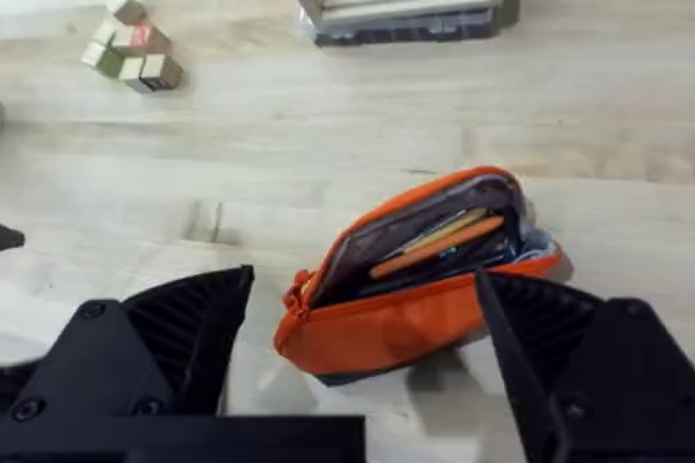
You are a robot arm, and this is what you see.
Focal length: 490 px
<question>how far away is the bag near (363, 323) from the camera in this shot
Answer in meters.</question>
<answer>0.355</answer>
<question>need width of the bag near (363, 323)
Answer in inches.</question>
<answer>4.5</answer>
